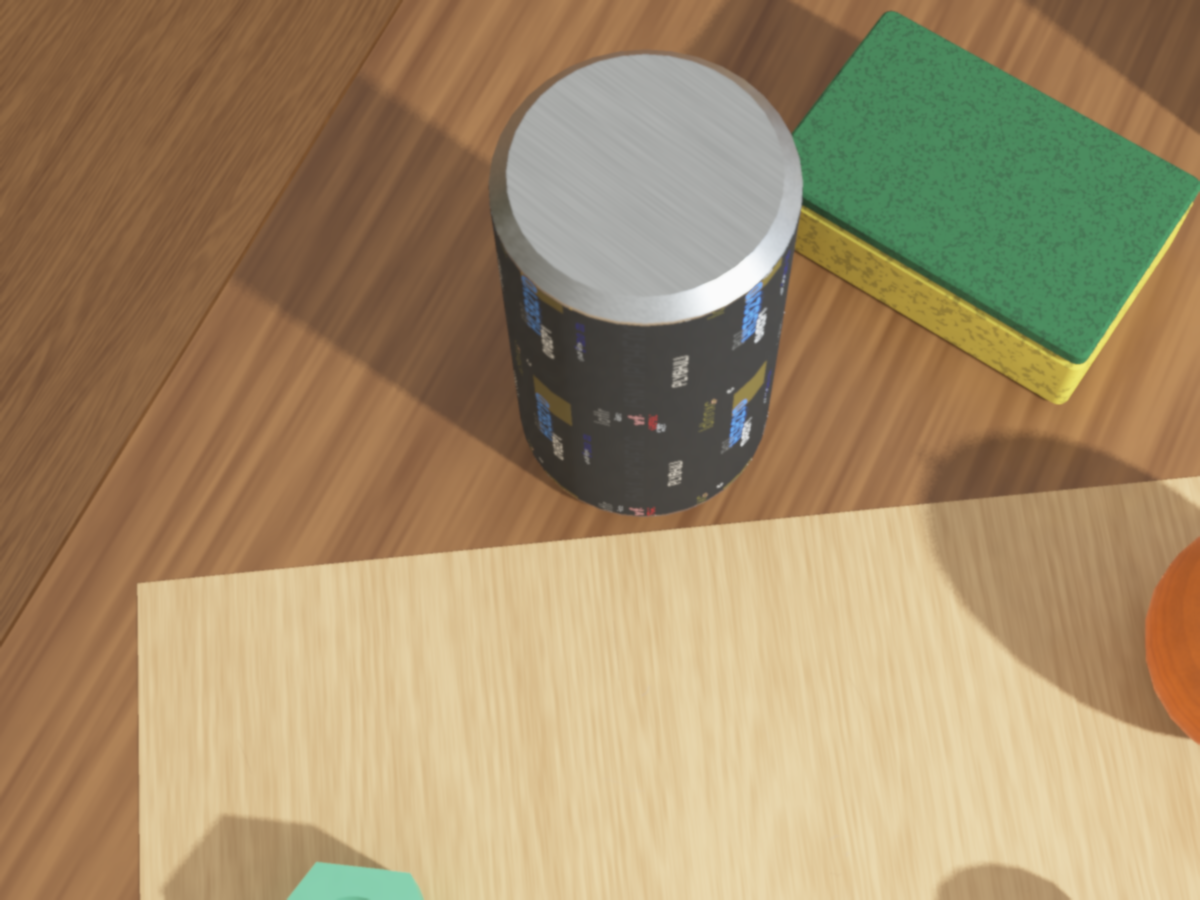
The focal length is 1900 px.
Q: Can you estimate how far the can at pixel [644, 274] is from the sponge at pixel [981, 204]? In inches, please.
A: 5.6
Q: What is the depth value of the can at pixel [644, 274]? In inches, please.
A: 15.3
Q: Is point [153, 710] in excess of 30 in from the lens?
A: no
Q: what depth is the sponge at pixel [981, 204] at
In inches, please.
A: 19.5
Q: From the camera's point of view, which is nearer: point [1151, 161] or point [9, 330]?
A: point [1151, 161]
